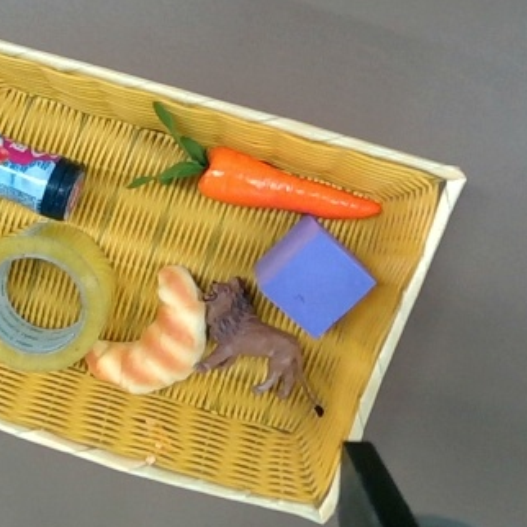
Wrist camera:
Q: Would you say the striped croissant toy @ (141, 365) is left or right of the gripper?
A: Left.
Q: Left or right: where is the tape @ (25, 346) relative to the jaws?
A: Left.
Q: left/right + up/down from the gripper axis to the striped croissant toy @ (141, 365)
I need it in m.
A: 0.034 m to the left; 0.092 m down.
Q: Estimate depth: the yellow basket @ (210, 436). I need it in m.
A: About 0.525 m.
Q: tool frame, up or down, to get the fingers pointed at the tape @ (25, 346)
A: Down.
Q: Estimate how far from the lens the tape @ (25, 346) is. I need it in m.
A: About 0.503 m.
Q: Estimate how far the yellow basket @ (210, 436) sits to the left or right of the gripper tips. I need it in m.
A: 0.021 m to the right.
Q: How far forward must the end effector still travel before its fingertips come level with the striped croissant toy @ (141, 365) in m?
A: About 0.334 m.
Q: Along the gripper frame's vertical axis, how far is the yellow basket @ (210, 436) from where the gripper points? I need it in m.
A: 0.156 m down.
